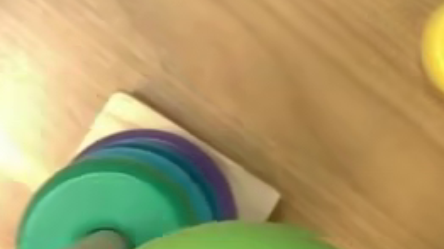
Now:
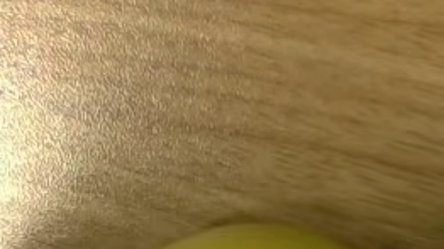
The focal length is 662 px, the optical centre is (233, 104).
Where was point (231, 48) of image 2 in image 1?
out of view
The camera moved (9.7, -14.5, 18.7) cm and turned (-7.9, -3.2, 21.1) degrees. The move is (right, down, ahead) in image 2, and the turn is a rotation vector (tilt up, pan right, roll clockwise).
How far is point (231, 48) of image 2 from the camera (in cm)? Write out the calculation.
Match in image 1: out of view, so can't triangulate
Depth by eye ≈ 9.3 cm
